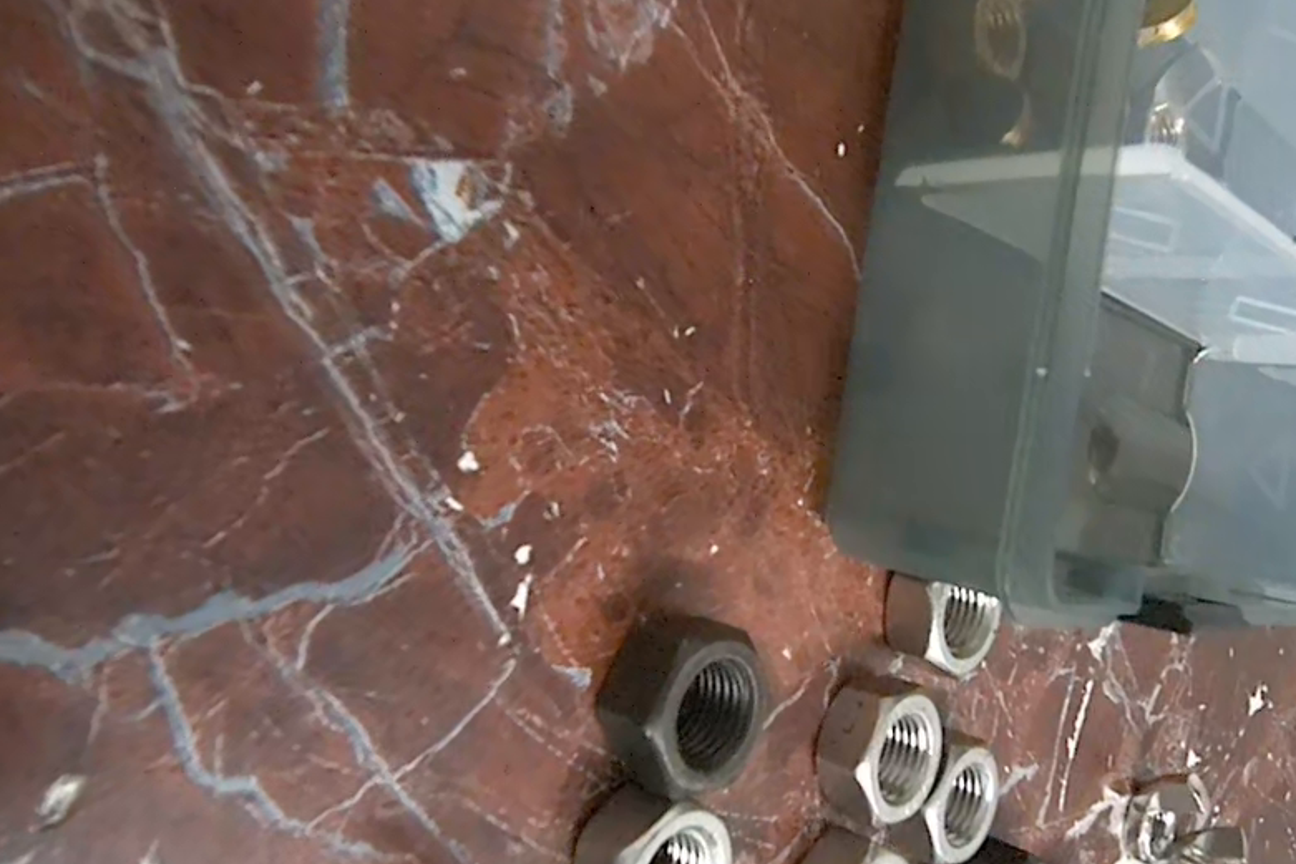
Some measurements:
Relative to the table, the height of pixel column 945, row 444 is 3cm.
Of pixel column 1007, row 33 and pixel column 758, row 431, pixel column 1007, row 33 is higher.
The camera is 13cm above the table.
